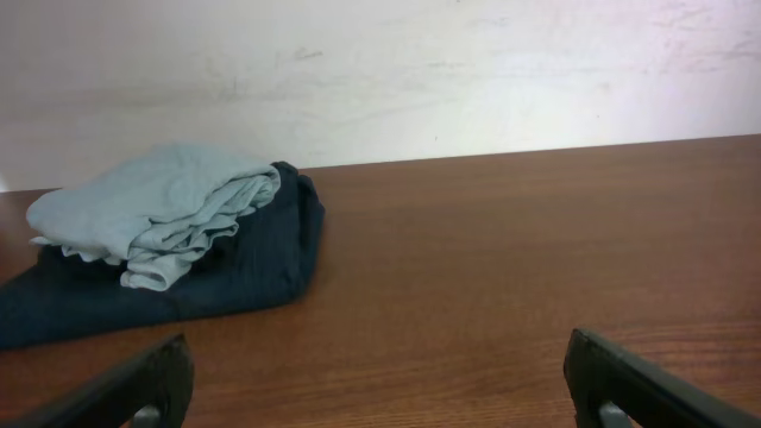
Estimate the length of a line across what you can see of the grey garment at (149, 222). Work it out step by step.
True size ~ 20.0 cm
Endpoints: (76, 254), (274, 170)
Apparent size = sqrt((274 - 76)**2 + (254 - 170)**2) = 215 px
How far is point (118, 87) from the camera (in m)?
0.53
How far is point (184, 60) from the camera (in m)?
0.52
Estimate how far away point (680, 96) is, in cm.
61.1
